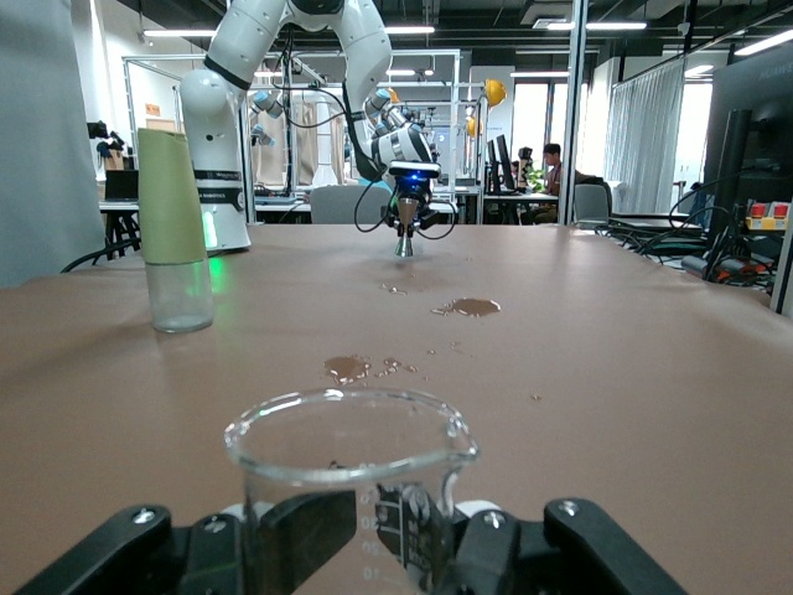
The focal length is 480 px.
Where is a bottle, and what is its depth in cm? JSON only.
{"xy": [171, 228], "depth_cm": 54.3}
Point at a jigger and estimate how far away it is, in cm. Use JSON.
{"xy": [409, 205], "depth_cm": 102.5}
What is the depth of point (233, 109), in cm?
105.7
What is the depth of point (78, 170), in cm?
174.8
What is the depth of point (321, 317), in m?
0.64
